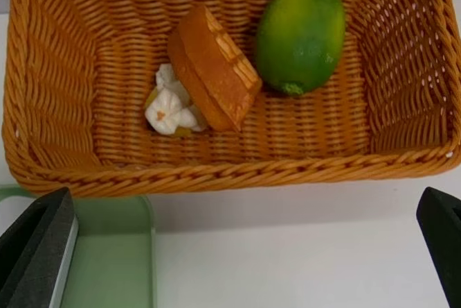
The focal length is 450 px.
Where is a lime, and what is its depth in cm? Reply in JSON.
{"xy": [301, 32], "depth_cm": 30.9}
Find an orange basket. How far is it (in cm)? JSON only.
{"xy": [381, 126], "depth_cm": 34.7}
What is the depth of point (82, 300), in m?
0.339
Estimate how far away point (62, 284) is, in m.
0.336
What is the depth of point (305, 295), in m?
0.342
